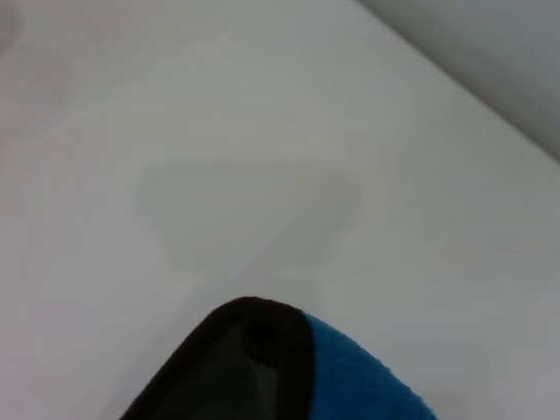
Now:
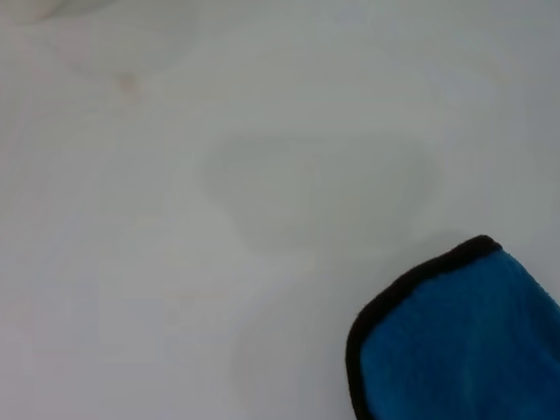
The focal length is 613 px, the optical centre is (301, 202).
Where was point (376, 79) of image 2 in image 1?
[249, 149]
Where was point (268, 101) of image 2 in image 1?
[139, 171]
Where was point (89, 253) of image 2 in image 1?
out of view
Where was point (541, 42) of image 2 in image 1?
[407, 113]
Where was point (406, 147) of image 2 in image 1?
[274, 218]
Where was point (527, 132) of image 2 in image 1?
[390, 202]
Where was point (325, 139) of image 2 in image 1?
[195, 211]
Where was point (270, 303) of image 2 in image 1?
[126, 386]
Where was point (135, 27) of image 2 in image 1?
[4, 93]
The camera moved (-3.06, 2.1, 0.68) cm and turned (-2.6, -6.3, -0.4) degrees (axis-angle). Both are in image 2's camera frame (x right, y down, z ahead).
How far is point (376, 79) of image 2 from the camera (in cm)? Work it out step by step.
Match in image 1: (249, 149)
Lens distortion: small
With the camera's turn undone = (249, 149) rotated by (2.6, 6.3, 0.4) degrees = (317, 121)
Parallax in x = 317 - 376 = -59 px
Pixels from centre = 317 - 301 = 16 px
Depth = (focal length × move right - pixels from centre × move ahead) / parallax = (613 × (-3.06) - 16 × 0.68) / (-59) = (-1875.78 - 10.88) / (-59) = -1886.66 / (-59) = 32.0 cm
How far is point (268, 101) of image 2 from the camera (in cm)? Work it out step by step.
Match in image 1: (139, 171)
Lens distortion: small
With the camera's turn undone = (139, 171) rotated by (2.6, 6.3, 0.4) degrees = (209, 143)
Parallax in x = 209 - 268 = -59 px
Pixels from centre = 209 - 301 = -92 px
Depth = (focal length × move right - pixels from centre × move ahead) / parallax = (613 × (-3.06) - (-92) × 0.68) / (-59) = (-1875.78 - (-62.56)) / (-59) = -1813.22 / (-59) = 30.7 cm
